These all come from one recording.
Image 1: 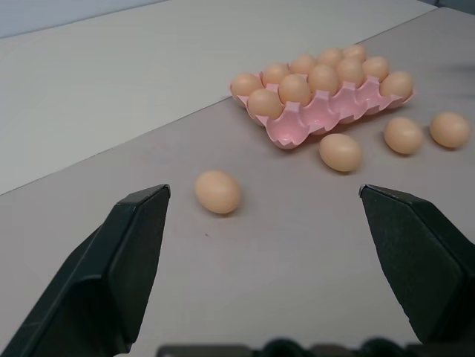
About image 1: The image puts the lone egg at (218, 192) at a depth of 0.265 m.
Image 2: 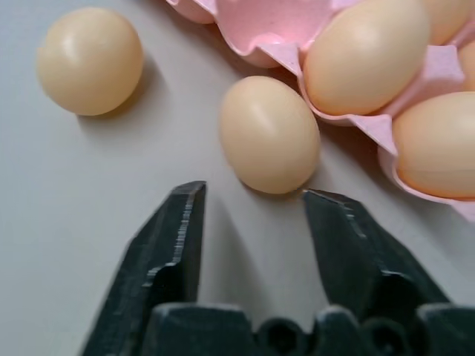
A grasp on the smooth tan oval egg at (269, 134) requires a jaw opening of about 0.038 m.
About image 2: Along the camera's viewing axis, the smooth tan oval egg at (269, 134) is 0.100 m out.
